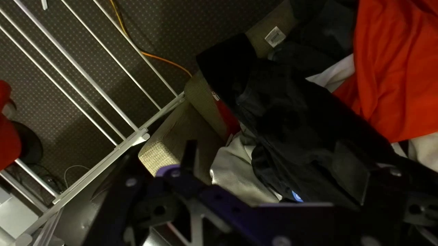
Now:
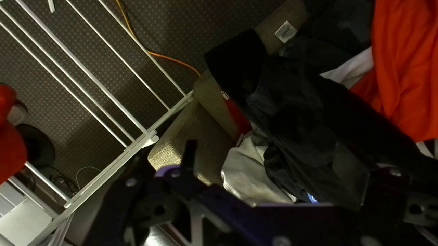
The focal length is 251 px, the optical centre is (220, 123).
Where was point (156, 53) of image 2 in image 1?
[149, 53]
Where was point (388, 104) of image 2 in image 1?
[367, 107]
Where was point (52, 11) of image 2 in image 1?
[44, 8]
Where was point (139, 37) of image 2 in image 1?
[132, 37]
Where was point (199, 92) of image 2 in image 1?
[190, 92]
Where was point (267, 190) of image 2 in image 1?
[254, 189]
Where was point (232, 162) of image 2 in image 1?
[221, 161]
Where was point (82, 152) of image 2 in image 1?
[71, 151]
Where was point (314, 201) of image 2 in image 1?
[299, 199]
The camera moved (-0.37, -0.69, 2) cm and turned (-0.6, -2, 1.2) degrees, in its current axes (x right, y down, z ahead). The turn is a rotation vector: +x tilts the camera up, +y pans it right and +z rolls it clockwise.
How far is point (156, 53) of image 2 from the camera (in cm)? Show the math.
Match in image 1: (149, 53)
Lens distortion: small
Without the rotation = (149, 53) rotated by (0.6, 2, -1.2) degrees = (157, 52)
Disparity in x = 157 - 156 = 1 px, too small to triangulate
Depth ≈ 119.6 cm
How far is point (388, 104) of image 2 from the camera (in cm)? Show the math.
Match in image 1: (367, 107)
Lens distortion: small
Without the rotation = (367, 107) rotated by (0.6, 2, -1.2) degrees = (379, 101)
Disparity in x = 379 - 388 = -9 px, too small to triangulate
Depth ≈ 41.6 cm
